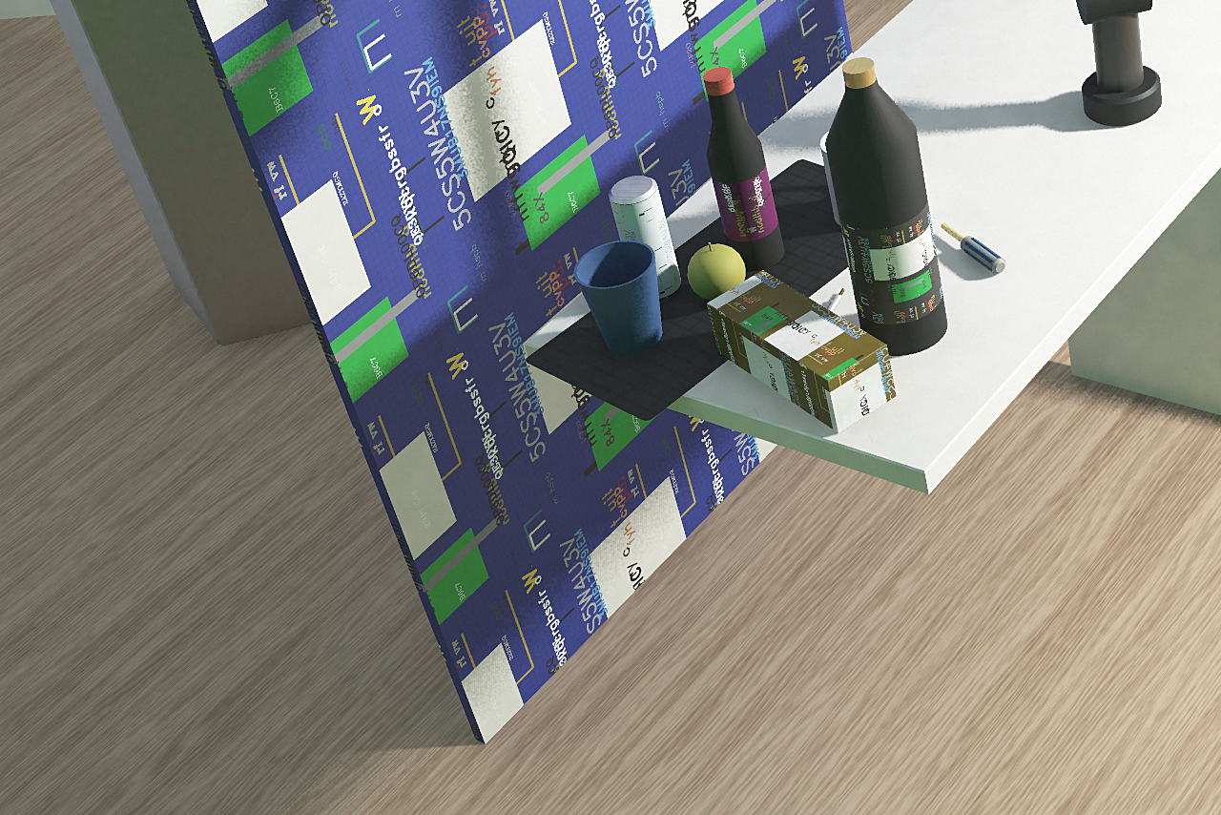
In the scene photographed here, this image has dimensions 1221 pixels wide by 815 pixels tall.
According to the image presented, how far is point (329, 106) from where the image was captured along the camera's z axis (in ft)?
7.941

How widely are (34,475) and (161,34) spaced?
0.837m

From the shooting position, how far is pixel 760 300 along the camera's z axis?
2096 millimetres

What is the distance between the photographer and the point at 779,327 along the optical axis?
205.1 centimetres

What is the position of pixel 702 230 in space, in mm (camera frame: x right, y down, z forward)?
(105, -201, 2344)

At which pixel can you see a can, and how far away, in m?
[646,226], 2.192 m

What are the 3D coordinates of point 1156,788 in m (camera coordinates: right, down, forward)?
(0.694, 0.484, 2.618)

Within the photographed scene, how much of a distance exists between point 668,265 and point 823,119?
0.365 m

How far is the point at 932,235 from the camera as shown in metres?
2.029

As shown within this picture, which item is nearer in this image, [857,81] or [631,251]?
[857,81]

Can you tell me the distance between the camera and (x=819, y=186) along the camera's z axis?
2359mm

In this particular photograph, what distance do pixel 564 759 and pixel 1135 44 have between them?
126.5cm

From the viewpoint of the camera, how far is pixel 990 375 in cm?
202.2

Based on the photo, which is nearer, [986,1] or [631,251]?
[631,251]

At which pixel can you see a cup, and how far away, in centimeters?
(622, 294), 212.6 centimeters

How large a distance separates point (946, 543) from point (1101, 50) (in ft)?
3.217

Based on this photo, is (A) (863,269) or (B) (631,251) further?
(B) (631,251)

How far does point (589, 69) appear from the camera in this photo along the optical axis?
275.0 cm

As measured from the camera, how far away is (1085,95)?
2.323 metres
